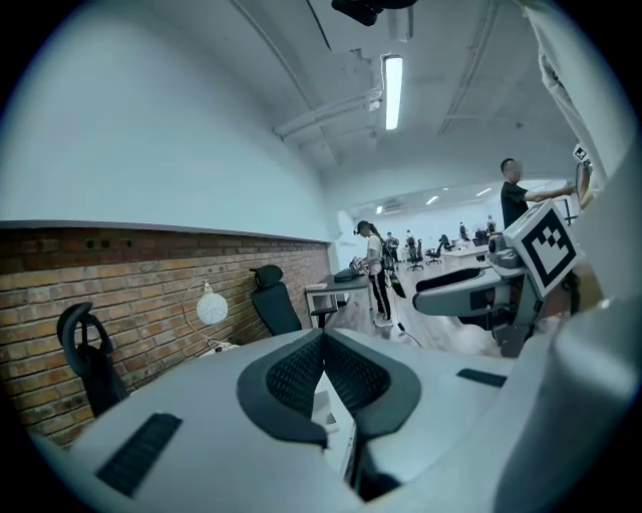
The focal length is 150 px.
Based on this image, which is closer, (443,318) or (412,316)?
(443,318)

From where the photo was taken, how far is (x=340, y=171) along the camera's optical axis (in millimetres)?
2984

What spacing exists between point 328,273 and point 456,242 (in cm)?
461.2

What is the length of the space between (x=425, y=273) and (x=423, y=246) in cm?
98.6

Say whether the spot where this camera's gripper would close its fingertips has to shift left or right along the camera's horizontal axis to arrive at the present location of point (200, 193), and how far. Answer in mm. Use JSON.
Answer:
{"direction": "left", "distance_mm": 670}

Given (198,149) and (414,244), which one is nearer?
(198,149)

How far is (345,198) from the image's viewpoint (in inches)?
119.28

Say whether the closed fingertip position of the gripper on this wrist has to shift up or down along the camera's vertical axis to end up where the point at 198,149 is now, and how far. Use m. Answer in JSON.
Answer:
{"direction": "up", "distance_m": 0.687}

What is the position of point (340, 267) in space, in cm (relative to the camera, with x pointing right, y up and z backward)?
(39.3, -19.0, -315.2)

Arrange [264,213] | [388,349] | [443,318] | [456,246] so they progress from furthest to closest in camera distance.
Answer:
[456,246], [443,318], [264,213], [388,349]

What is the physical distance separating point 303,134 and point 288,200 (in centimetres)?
131.2

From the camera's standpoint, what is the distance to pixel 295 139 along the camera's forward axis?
2042 millimetres

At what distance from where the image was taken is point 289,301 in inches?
50.79

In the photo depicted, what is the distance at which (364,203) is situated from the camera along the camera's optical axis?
296.9 cm

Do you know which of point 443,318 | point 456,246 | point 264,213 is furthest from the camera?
point 456,246

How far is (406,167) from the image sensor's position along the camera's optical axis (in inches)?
101.37

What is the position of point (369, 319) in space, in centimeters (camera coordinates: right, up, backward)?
(78.0, -99.8, -232.6)

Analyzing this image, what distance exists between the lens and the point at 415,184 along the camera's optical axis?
258.3 cm

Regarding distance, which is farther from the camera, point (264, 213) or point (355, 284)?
point (355, 284)

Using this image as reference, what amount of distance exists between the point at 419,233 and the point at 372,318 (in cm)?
374.9

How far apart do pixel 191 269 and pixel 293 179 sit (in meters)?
1.60

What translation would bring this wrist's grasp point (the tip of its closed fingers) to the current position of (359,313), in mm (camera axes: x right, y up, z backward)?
(673, -941, -2501)

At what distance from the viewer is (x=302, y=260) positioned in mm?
2027

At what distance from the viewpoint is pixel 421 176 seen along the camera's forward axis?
2.51 m

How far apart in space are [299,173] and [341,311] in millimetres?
2494

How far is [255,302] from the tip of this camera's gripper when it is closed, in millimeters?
897

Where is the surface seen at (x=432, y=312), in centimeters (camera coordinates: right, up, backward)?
(12.0, -5.8, -13.8)
